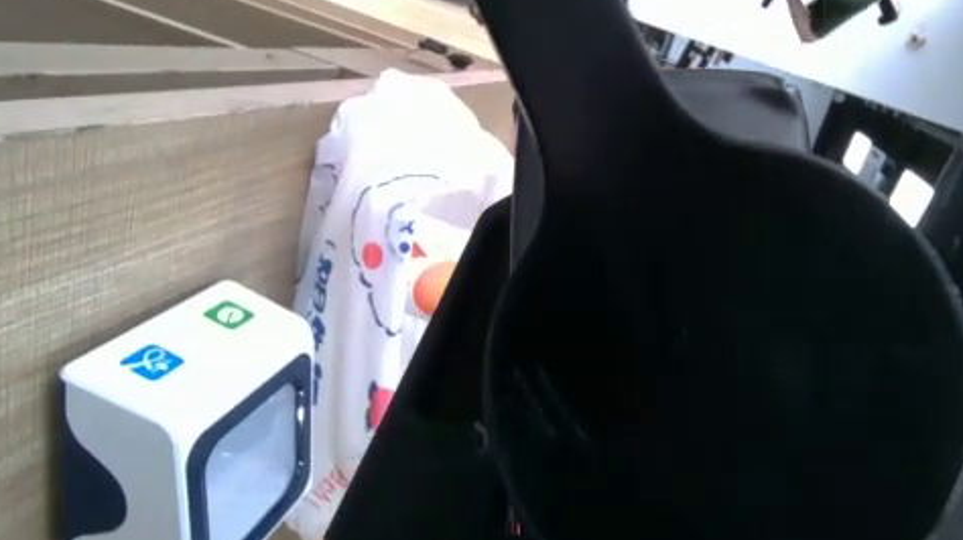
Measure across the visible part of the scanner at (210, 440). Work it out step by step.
True size ≈ 11.0 cm
Edges: (57, 440), (309, 440)
Size in the image = 309 - 57 = 252 px
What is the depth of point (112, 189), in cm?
24.5
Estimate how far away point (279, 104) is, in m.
0.332
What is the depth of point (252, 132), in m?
0.314
